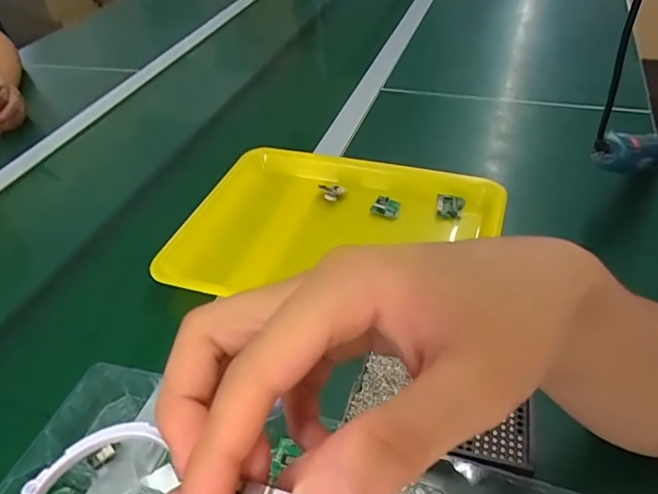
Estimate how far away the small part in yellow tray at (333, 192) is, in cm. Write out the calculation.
Edges: (318, 188), (345, 189)
Physical size ≈ 3.2 cm
Size in pixels = √((345 - 318)² + (189 - 188)²) = 27 px
Focal length ≈ 490 px
Depth = focal length × physical size / size in pixels = 490 × 3.2 / 27 = 58.1 cm
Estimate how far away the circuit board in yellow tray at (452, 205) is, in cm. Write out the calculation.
Edges: (436, 206), (464, 206)
Physical size ≈ 3.2 cm
Size in pixels = 464 - 436 = 28 px
Depth = focal length × physical size / size in pixels = 490 × 3.2 / 28 = 56.0 cm
